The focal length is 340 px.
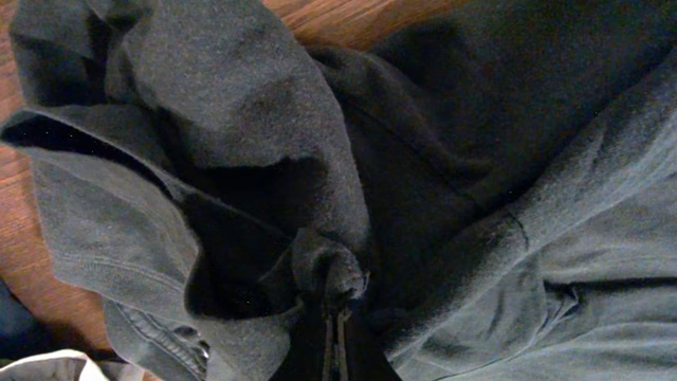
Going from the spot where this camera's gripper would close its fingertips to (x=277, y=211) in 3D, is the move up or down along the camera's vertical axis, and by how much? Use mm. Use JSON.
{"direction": "up", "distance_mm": 25}

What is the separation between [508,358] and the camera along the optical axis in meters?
0.205

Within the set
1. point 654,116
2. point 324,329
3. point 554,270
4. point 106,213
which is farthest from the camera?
point 554,270

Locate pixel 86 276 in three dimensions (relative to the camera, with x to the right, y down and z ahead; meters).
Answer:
(-0.127, 0.043, 0.170)

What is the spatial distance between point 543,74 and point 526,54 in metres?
0.011

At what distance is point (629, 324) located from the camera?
0.200 m

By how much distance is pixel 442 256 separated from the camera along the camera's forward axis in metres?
0.153

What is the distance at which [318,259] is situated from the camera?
0.368 ft

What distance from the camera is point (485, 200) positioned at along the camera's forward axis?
155 millimetres

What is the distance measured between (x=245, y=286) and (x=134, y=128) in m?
0.077

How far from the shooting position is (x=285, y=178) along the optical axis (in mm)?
139

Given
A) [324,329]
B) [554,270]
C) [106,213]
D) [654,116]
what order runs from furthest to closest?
[554,270] > [106,213] > [654,116] > [324,329]

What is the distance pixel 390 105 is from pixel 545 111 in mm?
66

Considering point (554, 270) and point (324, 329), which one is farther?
point (554, 270)

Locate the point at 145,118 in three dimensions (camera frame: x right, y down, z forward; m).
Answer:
(-0.079, -0.030, 0.139)

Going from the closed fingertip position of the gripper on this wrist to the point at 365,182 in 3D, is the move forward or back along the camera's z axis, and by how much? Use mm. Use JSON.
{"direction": "forward", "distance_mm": 66}

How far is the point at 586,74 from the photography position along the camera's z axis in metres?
0.141

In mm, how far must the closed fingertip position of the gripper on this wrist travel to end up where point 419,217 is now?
78

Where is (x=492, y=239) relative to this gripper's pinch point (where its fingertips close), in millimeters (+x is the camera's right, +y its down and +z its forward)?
(64, -14, 47)

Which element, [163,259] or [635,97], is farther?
[163,259]

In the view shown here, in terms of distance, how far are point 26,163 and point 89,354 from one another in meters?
0.144

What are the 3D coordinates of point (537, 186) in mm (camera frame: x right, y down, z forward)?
(83, -2, 143)

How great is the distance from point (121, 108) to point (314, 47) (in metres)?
0.082

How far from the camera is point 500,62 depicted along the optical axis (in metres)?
0.144

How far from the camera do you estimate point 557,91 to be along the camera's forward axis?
14.3 cm

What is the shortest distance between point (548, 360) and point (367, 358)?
215mm

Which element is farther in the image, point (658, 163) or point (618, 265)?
point (618, 265)
